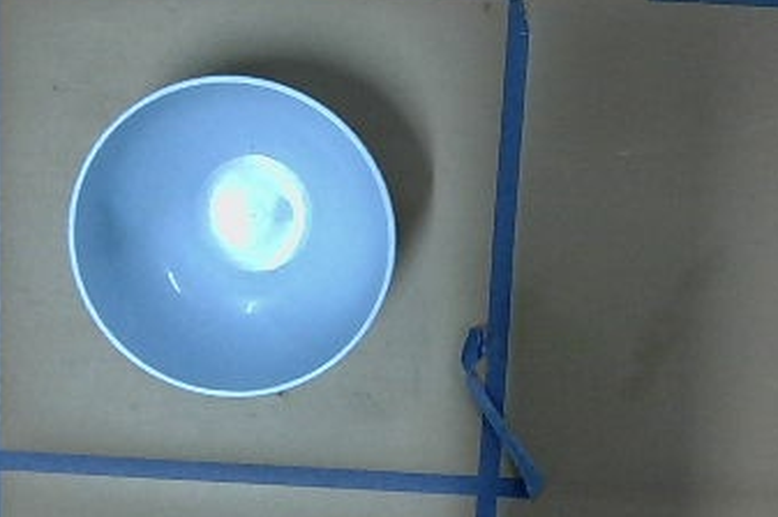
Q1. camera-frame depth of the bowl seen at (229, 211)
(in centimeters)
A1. The camera is 48.8 cm from the bowl seen at (229, 211).

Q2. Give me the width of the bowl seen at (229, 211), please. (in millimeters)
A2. Roughly 136 mm.

